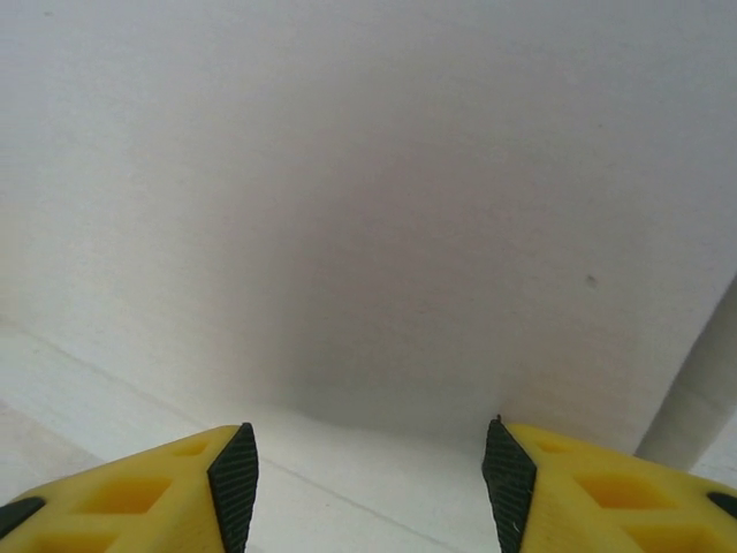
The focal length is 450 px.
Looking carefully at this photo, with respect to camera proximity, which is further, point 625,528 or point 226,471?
point 226,471

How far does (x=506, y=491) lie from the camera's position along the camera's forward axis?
81 mm

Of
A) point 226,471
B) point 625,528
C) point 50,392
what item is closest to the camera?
point 625,528

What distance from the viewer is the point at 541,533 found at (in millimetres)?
66

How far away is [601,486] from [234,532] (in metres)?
0.062

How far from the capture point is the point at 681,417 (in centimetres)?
8.8

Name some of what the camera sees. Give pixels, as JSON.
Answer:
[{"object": "white panel", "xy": [369, 173]}]

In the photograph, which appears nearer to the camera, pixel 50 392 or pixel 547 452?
pixel 547 452

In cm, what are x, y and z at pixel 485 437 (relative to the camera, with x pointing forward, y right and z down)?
(9.4, 2.6, 3.3)

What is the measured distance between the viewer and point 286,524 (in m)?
0.125

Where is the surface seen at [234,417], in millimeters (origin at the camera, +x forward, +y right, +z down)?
(119, -34, 37)

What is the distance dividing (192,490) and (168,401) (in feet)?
0.231

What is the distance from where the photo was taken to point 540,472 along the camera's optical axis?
0.068 metres

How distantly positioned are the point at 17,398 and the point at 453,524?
0.481 feet

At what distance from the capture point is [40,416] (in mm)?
151

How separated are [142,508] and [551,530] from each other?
0.207 ft

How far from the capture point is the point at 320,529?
120mm

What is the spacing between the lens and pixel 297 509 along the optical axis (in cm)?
12.1
